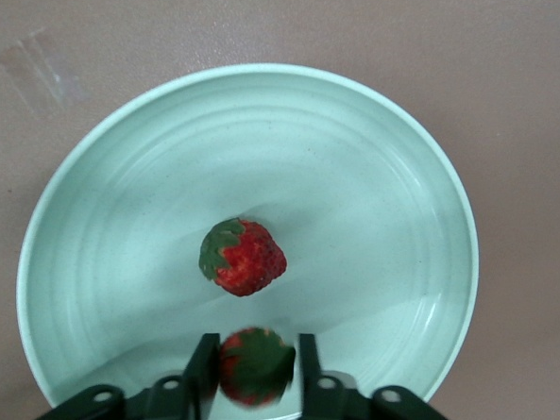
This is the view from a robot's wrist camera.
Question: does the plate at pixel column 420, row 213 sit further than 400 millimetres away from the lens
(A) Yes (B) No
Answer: B

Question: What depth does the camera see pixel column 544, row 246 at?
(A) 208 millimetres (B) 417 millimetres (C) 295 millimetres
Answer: A

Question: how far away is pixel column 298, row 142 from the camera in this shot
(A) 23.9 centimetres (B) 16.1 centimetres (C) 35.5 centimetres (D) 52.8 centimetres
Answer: B

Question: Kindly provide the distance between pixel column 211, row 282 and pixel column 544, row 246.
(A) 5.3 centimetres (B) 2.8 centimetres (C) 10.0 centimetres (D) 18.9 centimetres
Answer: D

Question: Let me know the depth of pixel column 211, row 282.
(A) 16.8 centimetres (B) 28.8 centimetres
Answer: A

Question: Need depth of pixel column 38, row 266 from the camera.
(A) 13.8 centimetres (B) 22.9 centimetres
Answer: A

